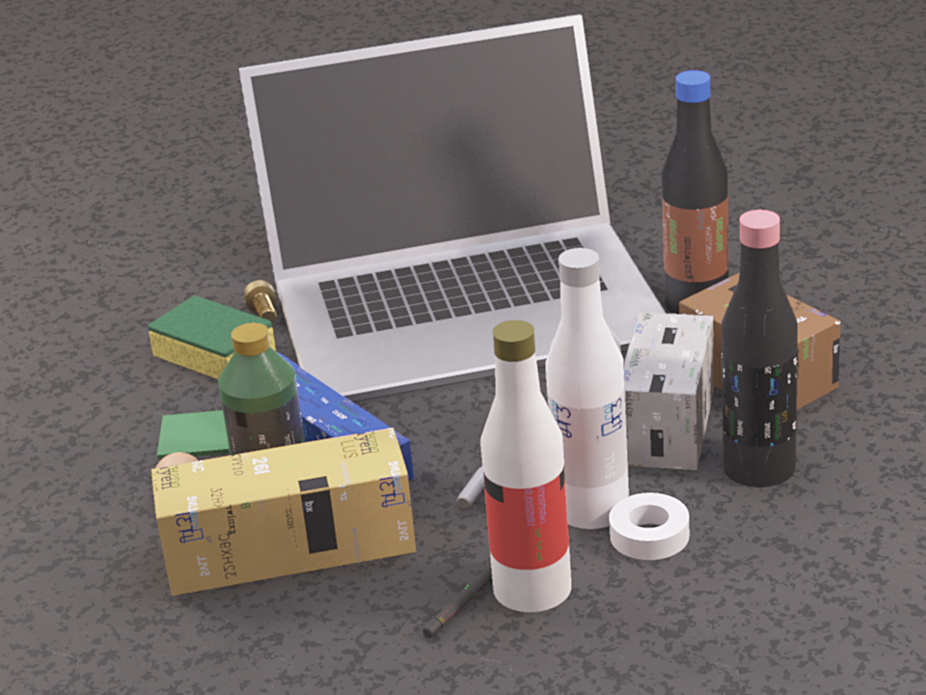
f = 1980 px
Question: Please determine whether the surface at 726,621 is closer to the camera than the surface at 161,341. Answer yes or no.
Answer: yes

Question: What depth does the camera see the bolt at 260,299 at?
Answer: about 1.89 meters

Question: depth check: the laptop at 433,202 vs the surface at 409,526, which is farther
Answer: the laptop at 433,202

Question: What's the distance from my viewpoint to the surface at 400,510?
Answer: about 1.55 meters

Question: For the log: distance between the bottle at 759,363 and the laptop at 433,202?
Answer: about 0.51 meters

Question: At what distance from the camera does the bottle at 759,363 appear?
Answer: about 1.55 meters

